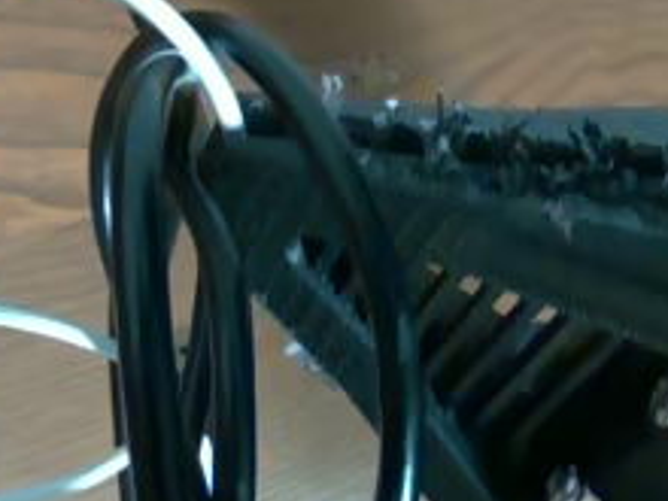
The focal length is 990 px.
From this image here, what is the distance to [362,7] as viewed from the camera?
454mm

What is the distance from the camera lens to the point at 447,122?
12.6 cm

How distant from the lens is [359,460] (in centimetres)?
47.5

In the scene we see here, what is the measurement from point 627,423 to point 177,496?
0.057 metres

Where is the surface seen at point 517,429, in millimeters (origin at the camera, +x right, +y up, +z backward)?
(23, -23, -130)

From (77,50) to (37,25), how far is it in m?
0.018

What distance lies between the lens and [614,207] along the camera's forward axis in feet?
0.390

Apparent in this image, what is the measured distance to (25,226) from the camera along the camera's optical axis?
0.318 m

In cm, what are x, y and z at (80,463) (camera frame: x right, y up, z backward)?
(-9.1, -7.6, -34.1)

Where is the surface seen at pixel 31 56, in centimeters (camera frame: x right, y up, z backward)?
(-9.9, 6.3, -31.7)

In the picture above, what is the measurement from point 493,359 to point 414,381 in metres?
0.012

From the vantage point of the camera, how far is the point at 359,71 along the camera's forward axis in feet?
1.494

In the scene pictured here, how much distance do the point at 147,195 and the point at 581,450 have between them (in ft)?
0.208

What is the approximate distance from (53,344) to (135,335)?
24.3 centimetres

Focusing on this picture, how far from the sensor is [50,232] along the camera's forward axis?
0.326m

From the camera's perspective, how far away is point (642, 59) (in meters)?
0.697

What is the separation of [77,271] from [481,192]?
9.53 inches

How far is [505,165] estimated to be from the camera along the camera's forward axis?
0.400 ft
